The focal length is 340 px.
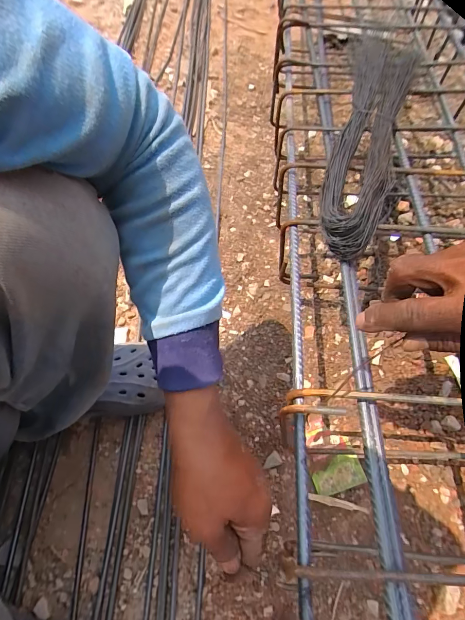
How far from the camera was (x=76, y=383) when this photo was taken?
36.5 cm

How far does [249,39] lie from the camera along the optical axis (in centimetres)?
106.9

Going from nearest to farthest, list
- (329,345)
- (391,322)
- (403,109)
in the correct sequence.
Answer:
(391,322)
(329,345)
(403,109)

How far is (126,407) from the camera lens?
47.9 cm

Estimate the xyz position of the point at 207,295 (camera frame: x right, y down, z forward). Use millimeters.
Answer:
(-18, -10, 247)

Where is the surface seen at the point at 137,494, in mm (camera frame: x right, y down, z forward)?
(-127, 247, 461)

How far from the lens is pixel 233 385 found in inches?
20.51

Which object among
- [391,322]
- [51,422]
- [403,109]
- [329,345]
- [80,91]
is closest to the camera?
[80,91]

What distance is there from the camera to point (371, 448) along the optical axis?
0.294 metres

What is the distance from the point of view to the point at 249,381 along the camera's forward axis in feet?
1.722

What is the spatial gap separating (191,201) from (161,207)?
20 millimetres

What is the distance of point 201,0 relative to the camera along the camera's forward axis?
1329 mm

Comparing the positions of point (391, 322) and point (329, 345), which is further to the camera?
point (329, 345)

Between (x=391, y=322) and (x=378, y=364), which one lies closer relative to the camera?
(x=391, y=322)

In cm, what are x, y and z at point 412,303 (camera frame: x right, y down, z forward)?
(11.8, -0.4, 22.4)

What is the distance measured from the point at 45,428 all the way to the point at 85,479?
112 mm

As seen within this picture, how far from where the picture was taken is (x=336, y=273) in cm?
60.5

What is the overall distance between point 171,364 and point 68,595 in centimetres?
38.4

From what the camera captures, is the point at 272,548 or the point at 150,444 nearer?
the point at 272,548

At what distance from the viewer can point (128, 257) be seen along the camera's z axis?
0.245m

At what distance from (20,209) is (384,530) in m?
0.323

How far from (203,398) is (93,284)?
107 millimetres

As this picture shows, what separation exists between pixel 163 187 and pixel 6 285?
10.6cm
